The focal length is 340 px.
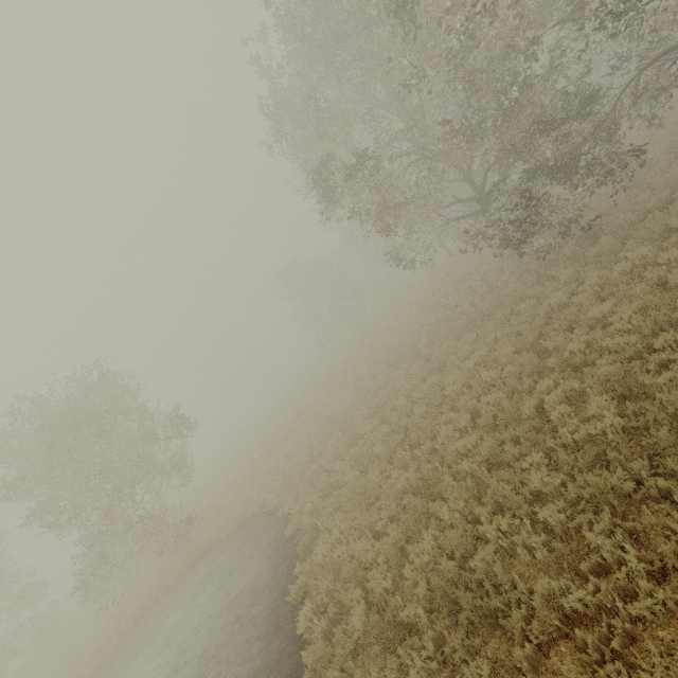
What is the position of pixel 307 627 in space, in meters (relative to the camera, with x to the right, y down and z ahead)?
(-0.68, 6.30, 7.39)

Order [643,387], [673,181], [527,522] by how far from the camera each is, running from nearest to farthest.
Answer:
[527,522], [643,387], [673,181]

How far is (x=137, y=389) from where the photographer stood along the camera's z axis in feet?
69.6

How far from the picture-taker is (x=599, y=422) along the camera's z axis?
5738 millimetres

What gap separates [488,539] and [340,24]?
1819 cm

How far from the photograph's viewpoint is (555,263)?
42.3ft

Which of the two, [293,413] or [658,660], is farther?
[293,413]

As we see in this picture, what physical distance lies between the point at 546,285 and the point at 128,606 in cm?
2394

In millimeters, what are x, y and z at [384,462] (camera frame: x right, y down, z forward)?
(1382, 3789, 10406)

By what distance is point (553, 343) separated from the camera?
362 inches

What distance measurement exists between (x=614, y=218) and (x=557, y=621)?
1457cm

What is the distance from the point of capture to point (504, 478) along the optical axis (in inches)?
257

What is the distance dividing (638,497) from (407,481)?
17.0 feet

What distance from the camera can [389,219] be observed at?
1479cm

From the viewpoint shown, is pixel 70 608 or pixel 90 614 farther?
pixel 70 608

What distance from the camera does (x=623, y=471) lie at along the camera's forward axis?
5.08 metres

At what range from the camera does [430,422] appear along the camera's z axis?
32.5 feet

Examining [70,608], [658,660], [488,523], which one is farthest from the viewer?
[70,608]

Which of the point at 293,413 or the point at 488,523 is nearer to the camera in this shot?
the point at 488,523
